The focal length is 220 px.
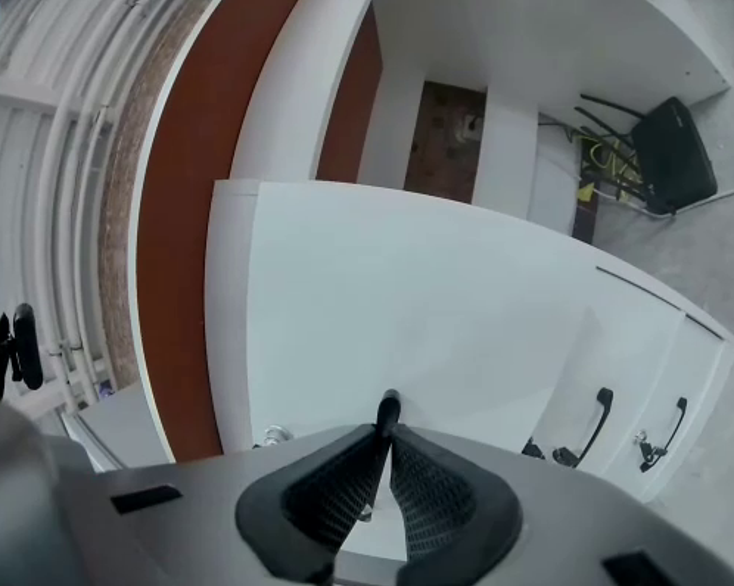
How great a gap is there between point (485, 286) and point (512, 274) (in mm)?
15

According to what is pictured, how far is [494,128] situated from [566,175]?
0.27 metres

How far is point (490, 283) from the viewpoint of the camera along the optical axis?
9.9 centimetres

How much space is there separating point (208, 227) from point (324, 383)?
15.2 centimetres

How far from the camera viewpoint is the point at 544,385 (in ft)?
0.31

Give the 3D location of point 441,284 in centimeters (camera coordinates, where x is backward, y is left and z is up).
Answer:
(-10.2, -3.5, 0.4)

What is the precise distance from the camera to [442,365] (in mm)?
103

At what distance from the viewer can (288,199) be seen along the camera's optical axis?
11.1 cm

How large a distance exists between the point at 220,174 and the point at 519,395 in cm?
26.1

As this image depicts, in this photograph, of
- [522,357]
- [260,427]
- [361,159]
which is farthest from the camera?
[361,159]

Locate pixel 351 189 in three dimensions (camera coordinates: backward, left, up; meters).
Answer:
(-0.106, 0.008, 0.051)

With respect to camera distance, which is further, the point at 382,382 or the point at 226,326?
the point at 226,326

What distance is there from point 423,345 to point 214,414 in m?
0.22

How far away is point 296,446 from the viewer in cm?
7.3

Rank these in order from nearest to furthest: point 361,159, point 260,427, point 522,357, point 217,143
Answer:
1. point 522,357
2. point 260,427
3. point 217,143
4. point 361,159

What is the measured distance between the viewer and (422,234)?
10.3 centimetres

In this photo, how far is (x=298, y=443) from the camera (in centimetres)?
7.6

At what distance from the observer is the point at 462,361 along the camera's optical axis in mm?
102

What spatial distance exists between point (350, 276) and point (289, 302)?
34 millimetres

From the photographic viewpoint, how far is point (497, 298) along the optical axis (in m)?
0.10

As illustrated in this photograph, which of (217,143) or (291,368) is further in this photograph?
(217,143)

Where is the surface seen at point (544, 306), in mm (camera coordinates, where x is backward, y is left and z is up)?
(-95, -91, -5)
